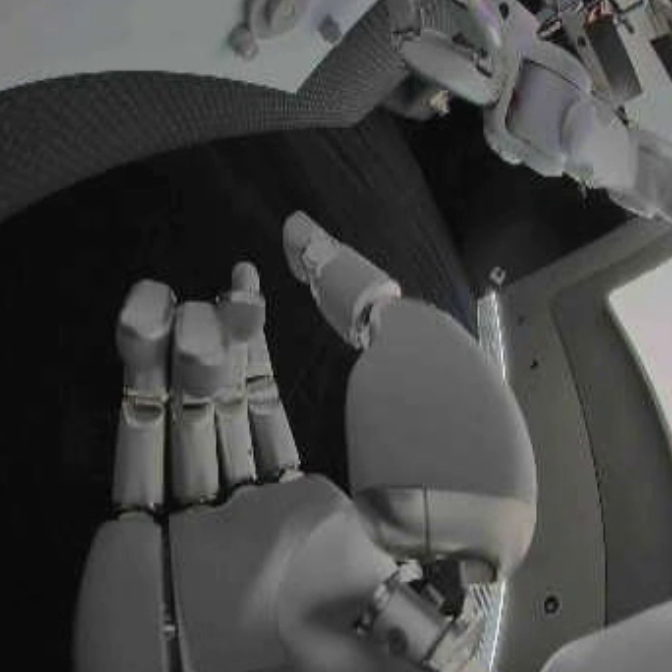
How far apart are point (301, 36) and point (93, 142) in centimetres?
22.1

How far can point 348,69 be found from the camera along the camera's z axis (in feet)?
1.17

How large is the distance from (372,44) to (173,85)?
331 millimetres

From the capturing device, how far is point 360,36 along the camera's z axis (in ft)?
0.92

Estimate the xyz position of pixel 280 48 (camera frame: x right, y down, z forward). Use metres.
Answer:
(-0.050, -0.237, 0.204)

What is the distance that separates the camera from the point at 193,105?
190 mm

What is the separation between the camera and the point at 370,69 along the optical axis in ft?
1.35

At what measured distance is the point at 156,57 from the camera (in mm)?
114

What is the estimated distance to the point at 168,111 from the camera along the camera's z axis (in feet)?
0.56

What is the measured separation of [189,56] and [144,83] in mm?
39

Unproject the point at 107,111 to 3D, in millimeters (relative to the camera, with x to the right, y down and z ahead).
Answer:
(-161, -131, 115)

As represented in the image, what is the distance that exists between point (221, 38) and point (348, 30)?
0.20 metres

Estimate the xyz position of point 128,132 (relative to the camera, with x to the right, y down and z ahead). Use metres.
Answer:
(-0.170, -0.138, 0.150)

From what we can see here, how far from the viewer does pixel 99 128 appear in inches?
4.72

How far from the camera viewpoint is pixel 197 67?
5.99 inches

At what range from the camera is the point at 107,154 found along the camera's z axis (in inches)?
5.74
